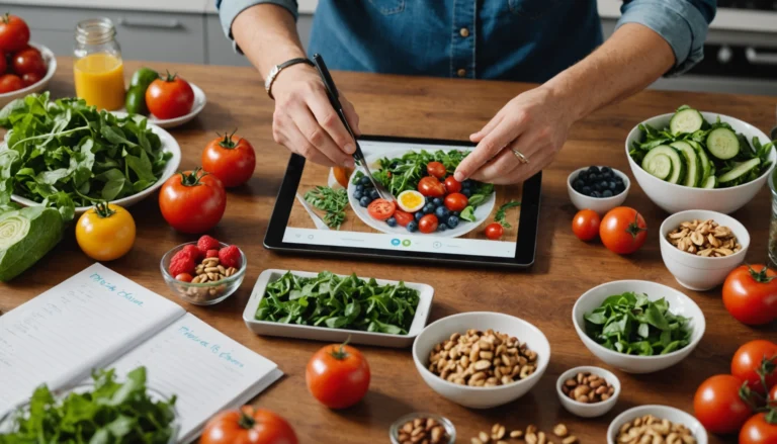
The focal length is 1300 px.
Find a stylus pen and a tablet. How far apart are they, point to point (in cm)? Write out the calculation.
Stylus pen: pixel (347, 126), depth ~ 128.5 cm
Tablet: pixel (404, 235), depth ~ 122.8 cm
Difference in the image plane ~ 12.0 cm
Depth difference = 128.5 - 122.8 = 5.7 cm
Distance = sqrt(difference in the image plane**2 + depth difference**2) = sqrt(12.0**2 + 5.7**2) = 13.3 cm
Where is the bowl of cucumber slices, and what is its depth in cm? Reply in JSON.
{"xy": [699, 160], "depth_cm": 123.9}
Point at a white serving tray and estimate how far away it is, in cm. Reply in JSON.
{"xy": [334, 332], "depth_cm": 110.6}
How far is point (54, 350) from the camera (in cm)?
110.4
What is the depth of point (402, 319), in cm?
111.6
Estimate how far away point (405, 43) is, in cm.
150.8
